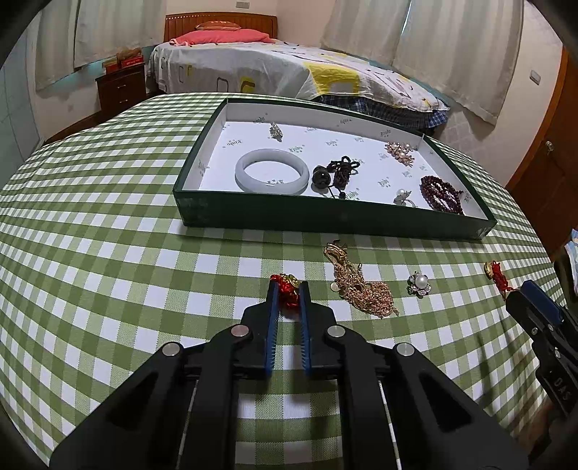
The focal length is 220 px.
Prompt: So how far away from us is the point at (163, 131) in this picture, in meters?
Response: 0.248 meters.

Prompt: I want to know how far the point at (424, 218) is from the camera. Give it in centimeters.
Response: 16.2 centimeters.

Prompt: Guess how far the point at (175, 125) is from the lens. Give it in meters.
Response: 0.261 meters.

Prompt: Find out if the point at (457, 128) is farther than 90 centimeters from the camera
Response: Yes.

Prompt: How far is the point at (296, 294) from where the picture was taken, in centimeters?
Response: 12.5 centimeters.

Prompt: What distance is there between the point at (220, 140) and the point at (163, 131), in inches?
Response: 3.8 inches.

